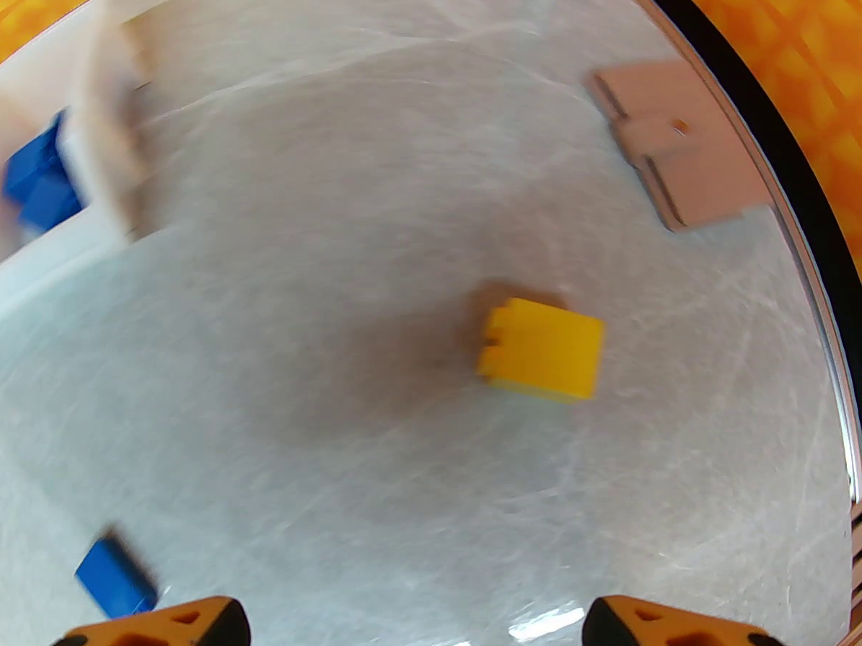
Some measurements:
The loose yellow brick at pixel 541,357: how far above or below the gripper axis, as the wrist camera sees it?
0.9 centimeters up
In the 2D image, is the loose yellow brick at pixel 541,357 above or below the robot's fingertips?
above
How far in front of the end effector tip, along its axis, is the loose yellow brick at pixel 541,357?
10.1 centimeters
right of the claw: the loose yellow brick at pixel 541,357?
yes
